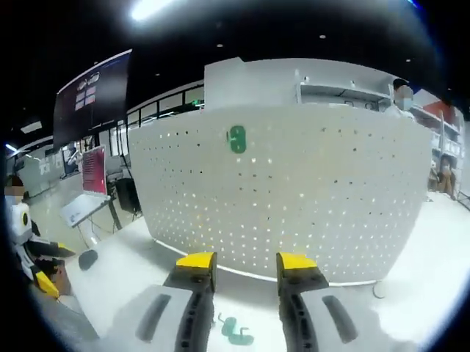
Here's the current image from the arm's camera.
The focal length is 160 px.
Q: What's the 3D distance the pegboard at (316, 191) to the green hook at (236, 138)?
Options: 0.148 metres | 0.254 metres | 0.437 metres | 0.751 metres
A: 0.148 metres
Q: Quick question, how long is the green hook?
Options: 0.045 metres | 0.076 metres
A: 0.045 metres
